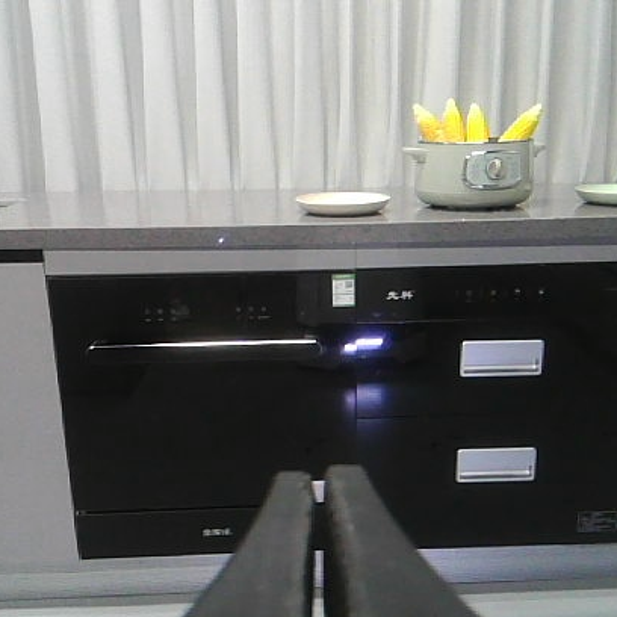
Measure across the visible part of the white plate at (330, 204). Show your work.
True size ≈ 17.3 cm
Edge pixels: (298, 204), (386, 204)
Apparent size = 386 - 298 = 88 px
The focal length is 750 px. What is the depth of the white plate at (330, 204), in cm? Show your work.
Depth = focal length × true size / apparent size = 750 × 17.3 / 88 = 147.4 cm
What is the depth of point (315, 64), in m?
1.90
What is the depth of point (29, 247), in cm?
137.6
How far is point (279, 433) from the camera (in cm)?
150.4
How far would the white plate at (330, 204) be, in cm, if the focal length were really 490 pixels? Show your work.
Depth = focal length × true size / apparent size = 490 × 17.3 / 88 = 96.3 cm
